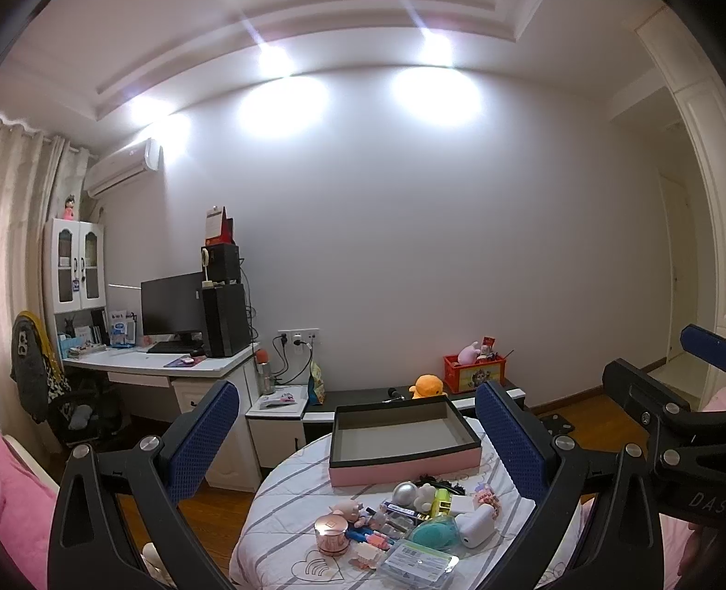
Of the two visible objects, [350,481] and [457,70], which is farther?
[457,70]

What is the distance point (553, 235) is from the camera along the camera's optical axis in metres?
1.633

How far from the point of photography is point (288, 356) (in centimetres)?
164.6

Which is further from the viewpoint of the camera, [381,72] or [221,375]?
[381,72]

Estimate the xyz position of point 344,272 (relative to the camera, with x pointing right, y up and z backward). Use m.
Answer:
(-0.104, 0.128, -1.638)

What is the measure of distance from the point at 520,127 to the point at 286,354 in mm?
2261

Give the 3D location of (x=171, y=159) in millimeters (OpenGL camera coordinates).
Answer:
(-1420, 1024, -1601)

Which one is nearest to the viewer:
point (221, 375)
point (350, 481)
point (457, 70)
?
point (350, 481)

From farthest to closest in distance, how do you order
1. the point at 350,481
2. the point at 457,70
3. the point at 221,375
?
the point at 457,70, the point at 221,375, the point at 350,481

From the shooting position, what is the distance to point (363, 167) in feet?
5.272

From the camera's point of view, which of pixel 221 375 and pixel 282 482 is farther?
pixel 221 375

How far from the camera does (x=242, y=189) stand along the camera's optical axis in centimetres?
161.2

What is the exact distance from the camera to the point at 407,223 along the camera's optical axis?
64.01 inches

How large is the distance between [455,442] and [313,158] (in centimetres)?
165.4

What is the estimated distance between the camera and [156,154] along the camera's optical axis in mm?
1563

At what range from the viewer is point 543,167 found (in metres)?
1.606

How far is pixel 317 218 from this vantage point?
5.322 ft

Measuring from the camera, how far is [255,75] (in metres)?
1.488

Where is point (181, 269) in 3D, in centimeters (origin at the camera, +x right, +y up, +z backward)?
(-121.7, 17.3, -163.9)

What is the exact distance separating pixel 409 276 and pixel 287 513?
1423 millimetres

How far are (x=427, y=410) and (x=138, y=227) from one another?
224.3 centimetres

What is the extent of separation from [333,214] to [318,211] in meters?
0.091

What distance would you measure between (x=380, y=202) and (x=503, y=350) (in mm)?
1209
